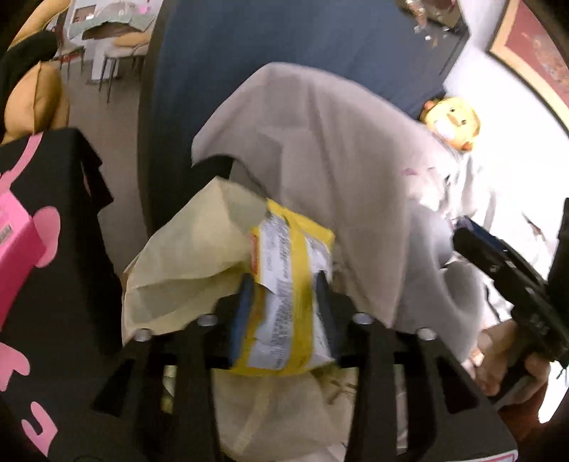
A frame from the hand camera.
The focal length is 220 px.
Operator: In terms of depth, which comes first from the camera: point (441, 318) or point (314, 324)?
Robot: point (314, 324)
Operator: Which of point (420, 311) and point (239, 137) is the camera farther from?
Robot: point (239, 137)
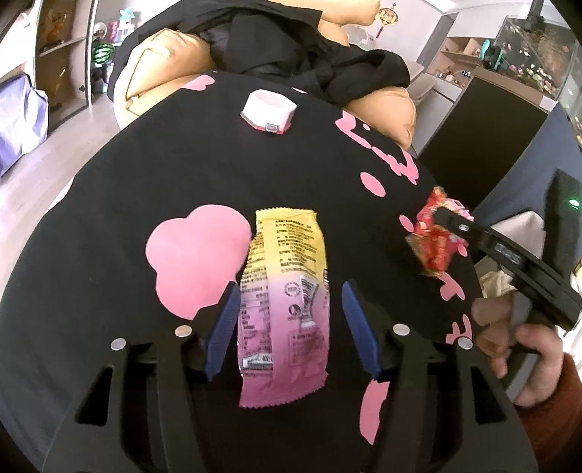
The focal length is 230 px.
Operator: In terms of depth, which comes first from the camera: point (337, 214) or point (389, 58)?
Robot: point (337, 214)
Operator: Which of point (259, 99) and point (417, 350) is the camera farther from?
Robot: point (259, 99)
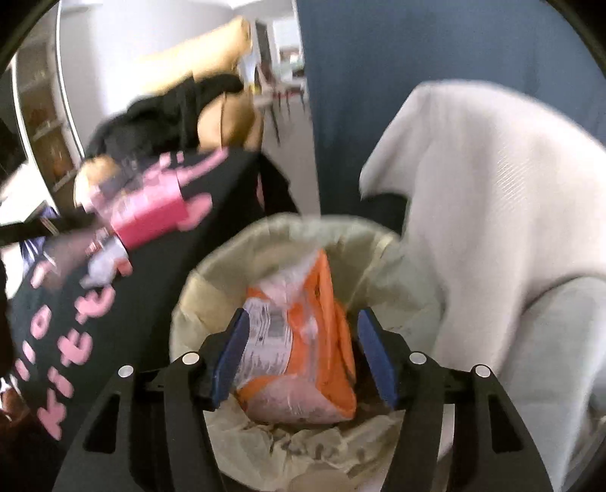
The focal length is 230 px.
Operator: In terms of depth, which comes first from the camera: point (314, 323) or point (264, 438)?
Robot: point (264, 438)
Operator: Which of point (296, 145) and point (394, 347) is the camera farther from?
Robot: point (296, 145)
